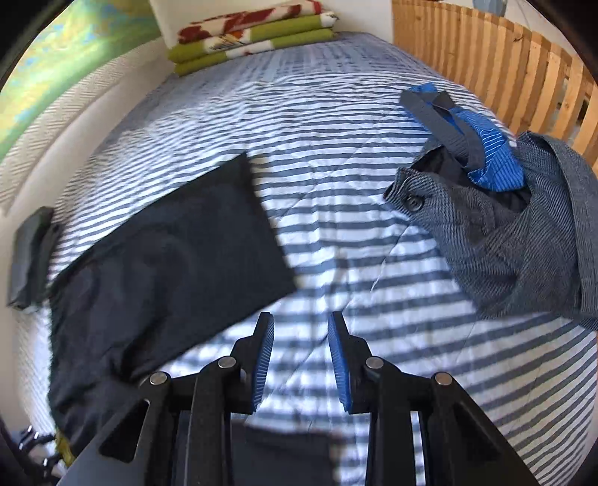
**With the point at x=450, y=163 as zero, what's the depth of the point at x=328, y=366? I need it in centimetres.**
around -3.4 centimetres

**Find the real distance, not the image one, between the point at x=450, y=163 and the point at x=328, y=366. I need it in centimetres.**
around 22.5 centimetres

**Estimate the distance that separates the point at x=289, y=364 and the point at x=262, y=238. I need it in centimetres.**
around 11.2 centimetres

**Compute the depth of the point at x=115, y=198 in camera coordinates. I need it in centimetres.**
around 32.2 centimetres

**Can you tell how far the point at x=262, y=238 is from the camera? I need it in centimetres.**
around 20.9 centimetres

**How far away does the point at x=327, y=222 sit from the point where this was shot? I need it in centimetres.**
around 21.4 centimetres

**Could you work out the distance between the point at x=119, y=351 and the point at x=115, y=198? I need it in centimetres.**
around 30.3 centimetres

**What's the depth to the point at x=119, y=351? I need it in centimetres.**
around 17.3 centimetres

